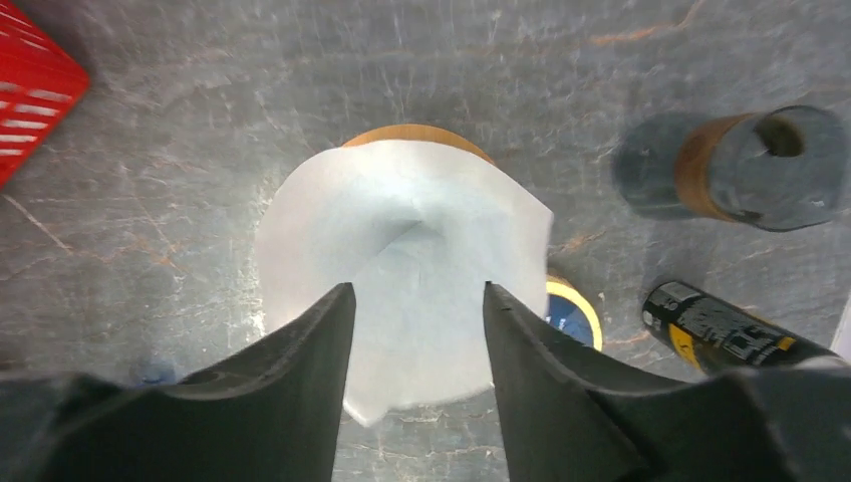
Prompt: From this vantage point, how far off is the black can at x=717, y=335, in cm? A rough figure will do.
Response: 30 centimetres.

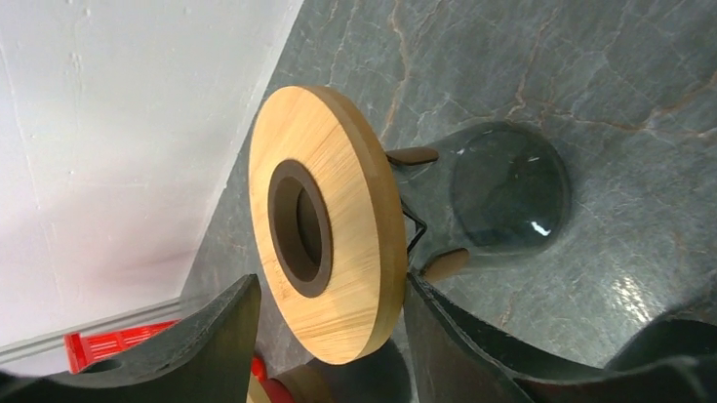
Prompt: From this vantage point, how far off is the round wooden collar at x=328, y=224, in cm? A rough figure will do.
Response: 16 centimetres.

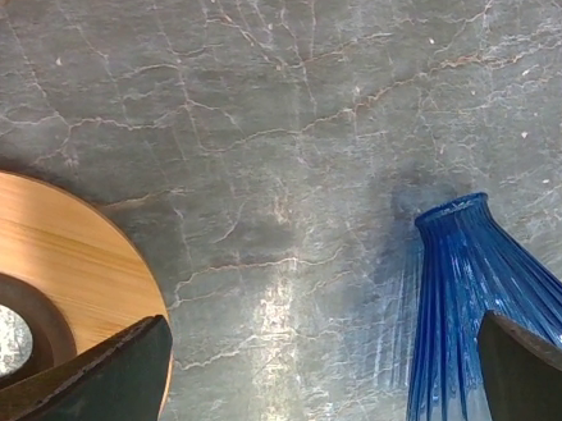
Prompt: From this vantage point, how far off is the blue ribbed cone at x=483, y=275, in cm? A rough figure will do.
Response: 21 centimetres.

